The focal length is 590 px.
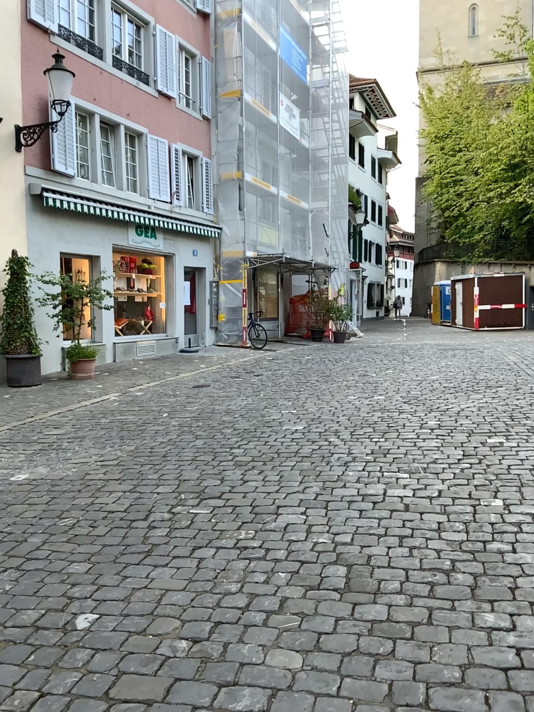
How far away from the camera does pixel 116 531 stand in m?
3.58

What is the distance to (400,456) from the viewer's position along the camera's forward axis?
4.70 meters

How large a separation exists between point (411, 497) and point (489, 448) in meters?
1.30

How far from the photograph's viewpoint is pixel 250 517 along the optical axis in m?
3.64

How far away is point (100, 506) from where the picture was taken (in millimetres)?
4062

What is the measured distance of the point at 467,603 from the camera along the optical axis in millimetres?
2498

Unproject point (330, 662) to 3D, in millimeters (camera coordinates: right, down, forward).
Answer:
(231, 1131, 2174)

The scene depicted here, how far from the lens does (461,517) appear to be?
340 centimetres

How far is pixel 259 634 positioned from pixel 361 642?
1.35 feet

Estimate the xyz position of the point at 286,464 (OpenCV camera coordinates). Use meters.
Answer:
(0.15, 0.88, 4.70)

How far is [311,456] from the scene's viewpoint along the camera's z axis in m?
4.88

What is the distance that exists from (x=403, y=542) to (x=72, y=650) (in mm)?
1692

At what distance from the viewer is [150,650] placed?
7.63ft

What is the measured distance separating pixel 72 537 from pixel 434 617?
2173mm

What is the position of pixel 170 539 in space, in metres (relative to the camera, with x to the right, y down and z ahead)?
(-0.56, 1.06, 3.39)

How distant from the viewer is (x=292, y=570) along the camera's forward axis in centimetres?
292
